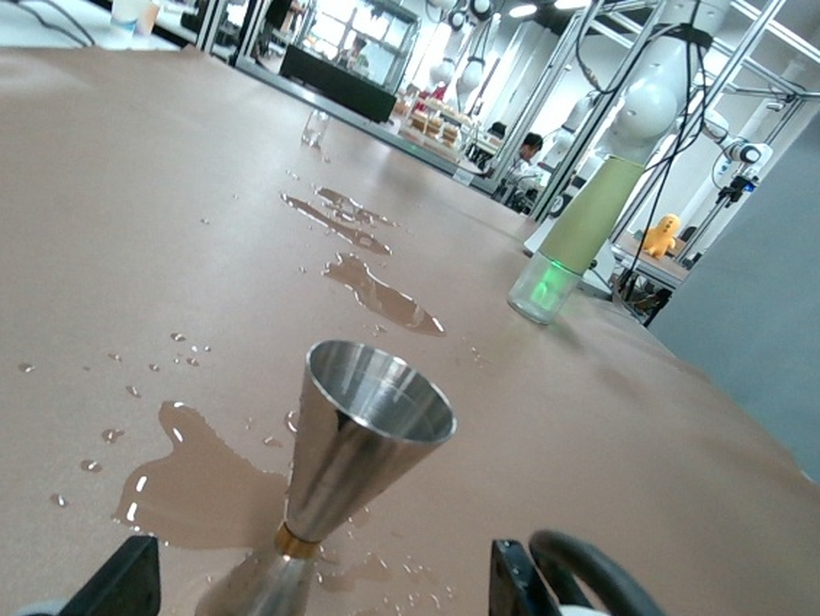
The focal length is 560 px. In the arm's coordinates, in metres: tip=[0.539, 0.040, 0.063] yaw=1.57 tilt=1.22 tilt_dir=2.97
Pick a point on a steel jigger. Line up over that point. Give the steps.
Steel jigger: pixel (341, 449)
Spot straight below the gripper: (324, 567)
Offset right in the picture ≈ -0.011 m, ignoring height (the point only appears right of the landing spot because of the viewpoint)
Offset up in the picture ≈ 0.005 m
Picture right, in the arm's axes = (cos(yaw), sin(yaw)) = (cos(1.57), sin(1.57)) = (0.001, 1.000)
Picture up, in the arm's axes = (-sin(yaw), cos(yaw)) = (-1.000, 0.001)
Move = offset right × picture right + offset up × picture up = -0.011 × (0.001, 1.000) + 0.005 × (-1.000, 0.001) = (-0.005, -0.011) m
Target = tip + move = (0.539, 0.040) + (-0.005, -0.011) = (0.534, 0.029) m
Distance to move = √((-0.005)² + (-0.011)²) = 0.012 m
Lined up to begin with (within 0.02 m)? 0.012 < 0.02, so yes
